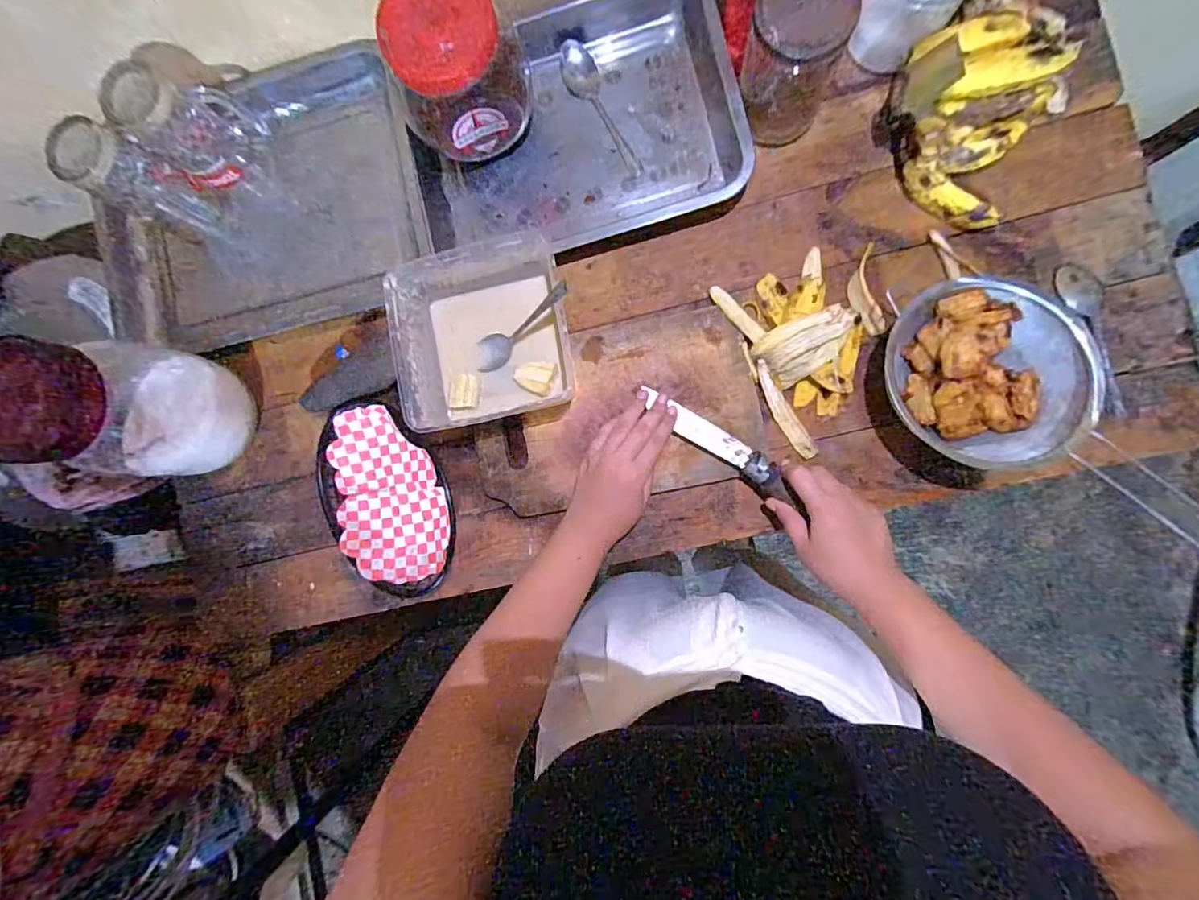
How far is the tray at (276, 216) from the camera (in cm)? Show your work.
Edge pixels: (98, 244), (414, 158)
Physical size ~ 36.9 cm
Size in the image = sqrt((414 - 98)**2 + (244 - 158)**2) = 327 px
Focal length ~ 510 px
Distance = focal length * physical size / size in the image = 510 * 36.9 / 327 = 57.6 cm
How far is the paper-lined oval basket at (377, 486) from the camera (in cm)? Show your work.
Edge pixels: (348, 402), (424, 594)
Physical size ~ 22.6 cm
Size in the image = sqrt((424 - 348)**2 + (594 - 402)**2) = 206 px
Distance = focal length * physical size / size in the image = 510 * 22.6 / 206 = 56.0 cm
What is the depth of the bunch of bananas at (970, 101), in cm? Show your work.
Edge pixels: (1038, 5), (922, 209)
Physical size ~ 21.8 cm
Size in the image = sqrt((1038 - 922)**2 + (209 - 5)**2) = 235 px
Distance = focal length * physical size / size in the image = 510 * 21.8 / 235 = 47.3 cm
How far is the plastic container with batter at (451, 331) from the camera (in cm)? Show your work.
Edge pixels: (391, 350), (565, 315)
Physical size ~ 18.0 cm
Size in the image = sqrt((565 - 391)**2 + (350 - 315)**2) = 177 px
Distance = focal length * physical size / size in the image = 510 * 18.0 / 177 = 51.9 cm
